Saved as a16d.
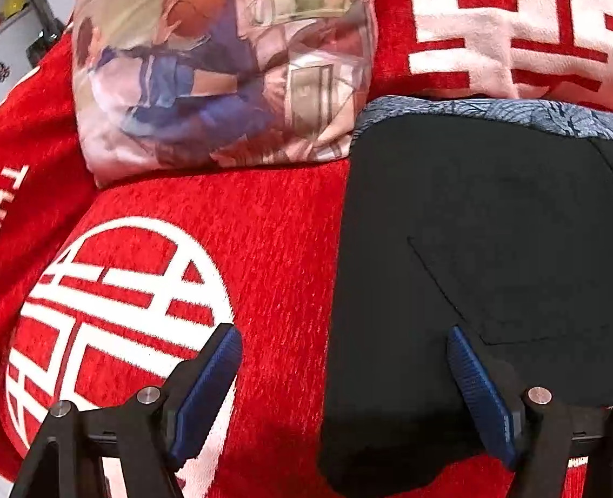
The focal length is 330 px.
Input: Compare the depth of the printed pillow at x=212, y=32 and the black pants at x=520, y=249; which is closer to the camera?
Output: the black pants
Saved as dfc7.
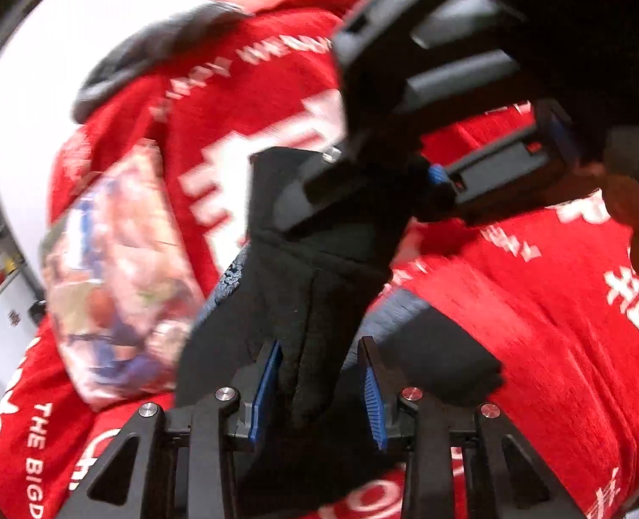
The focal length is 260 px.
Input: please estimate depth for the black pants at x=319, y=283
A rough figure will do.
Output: 11 centimetres
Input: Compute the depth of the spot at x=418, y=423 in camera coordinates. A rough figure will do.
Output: 6 centimetres
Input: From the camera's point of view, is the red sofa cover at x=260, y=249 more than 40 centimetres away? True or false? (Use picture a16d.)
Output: false
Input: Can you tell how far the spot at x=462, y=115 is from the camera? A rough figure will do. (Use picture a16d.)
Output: 17 centimetres
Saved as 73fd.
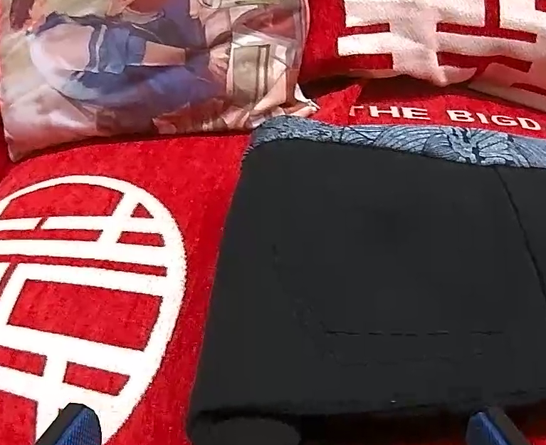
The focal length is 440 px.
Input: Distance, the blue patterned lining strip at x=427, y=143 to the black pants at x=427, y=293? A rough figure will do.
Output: 11 centimetres
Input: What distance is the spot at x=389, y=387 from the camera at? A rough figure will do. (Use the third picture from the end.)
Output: 11 centimetres
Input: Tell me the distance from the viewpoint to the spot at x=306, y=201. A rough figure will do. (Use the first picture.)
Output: 26 centimetres
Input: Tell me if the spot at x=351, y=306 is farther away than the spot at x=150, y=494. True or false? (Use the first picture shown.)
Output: true
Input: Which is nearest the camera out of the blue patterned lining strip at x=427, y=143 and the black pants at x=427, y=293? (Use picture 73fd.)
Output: the black pants
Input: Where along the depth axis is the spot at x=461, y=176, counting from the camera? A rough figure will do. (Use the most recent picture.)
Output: 25 centimetres
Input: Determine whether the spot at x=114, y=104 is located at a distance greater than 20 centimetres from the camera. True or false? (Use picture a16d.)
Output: true
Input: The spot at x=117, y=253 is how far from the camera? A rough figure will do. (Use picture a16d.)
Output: 27 centimetres
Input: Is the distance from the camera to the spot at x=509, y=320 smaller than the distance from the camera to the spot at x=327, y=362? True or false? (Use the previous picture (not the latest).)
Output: false
